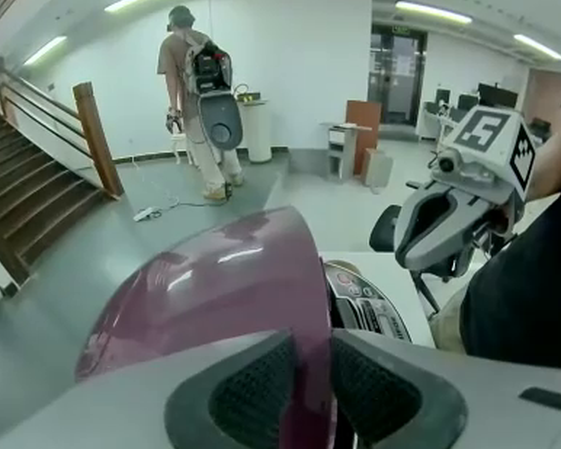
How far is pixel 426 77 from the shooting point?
352.0 cm

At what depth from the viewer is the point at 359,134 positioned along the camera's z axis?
8.228 feet

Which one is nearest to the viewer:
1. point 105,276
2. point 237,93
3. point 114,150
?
point 105,276

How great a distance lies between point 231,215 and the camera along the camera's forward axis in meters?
1.74

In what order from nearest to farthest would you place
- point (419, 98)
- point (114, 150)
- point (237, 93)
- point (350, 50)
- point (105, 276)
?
point (105, 276)
point (350, 50)
point (237, 93)
point (114, 150)
point (419, 98)

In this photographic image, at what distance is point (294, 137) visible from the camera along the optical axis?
2.85 metres

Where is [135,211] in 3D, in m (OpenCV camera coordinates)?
(-1.382, -0.123, 1.928)

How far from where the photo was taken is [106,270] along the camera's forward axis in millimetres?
1313

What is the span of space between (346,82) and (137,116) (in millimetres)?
3084

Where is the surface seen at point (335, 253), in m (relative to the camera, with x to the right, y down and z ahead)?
(0.154, 0.083, 0.605)

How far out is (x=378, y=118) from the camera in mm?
2366

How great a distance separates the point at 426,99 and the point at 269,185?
4337 mm

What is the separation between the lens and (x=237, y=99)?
229.9 cm

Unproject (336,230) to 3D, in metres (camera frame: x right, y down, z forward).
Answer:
(0.484, 0.051, 1.851)

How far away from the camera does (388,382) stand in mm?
67

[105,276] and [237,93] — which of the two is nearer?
[105,276]

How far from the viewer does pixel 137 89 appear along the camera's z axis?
8.805 ft

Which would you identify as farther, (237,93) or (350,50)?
(237,93)

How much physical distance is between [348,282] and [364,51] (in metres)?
2.98

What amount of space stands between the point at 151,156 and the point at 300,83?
100.42 inches

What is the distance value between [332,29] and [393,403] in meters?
3.11

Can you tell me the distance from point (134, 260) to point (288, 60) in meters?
2.65

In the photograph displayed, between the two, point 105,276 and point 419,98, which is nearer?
point 105,276
